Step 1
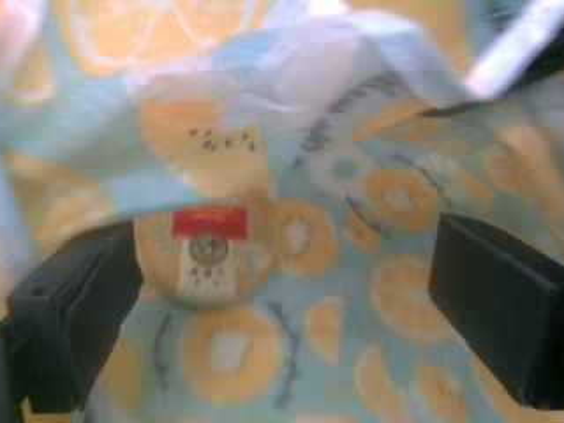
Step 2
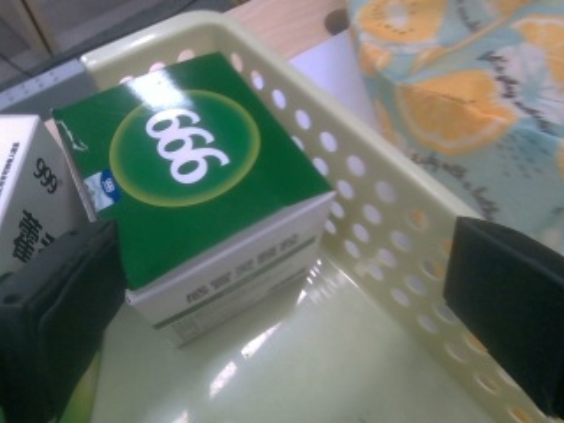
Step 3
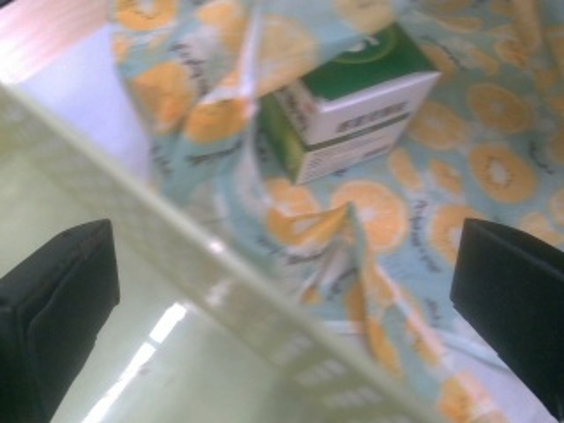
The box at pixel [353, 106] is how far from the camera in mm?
199 millimeters
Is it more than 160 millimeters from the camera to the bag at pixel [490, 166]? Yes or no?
yes
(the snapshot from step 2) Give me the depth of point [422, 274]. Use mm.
153 millimeters
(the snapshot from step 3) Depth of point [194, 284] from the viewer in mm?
183 millimeters
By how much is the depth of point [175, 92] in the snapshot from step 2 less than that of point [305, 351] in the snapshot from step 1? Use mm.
33 millimeters
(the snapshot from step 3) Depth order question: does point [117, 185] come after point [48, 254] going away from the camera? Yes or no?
yes
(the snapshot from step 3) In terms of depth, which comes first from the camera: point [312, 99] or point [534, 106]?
point [312, 99]
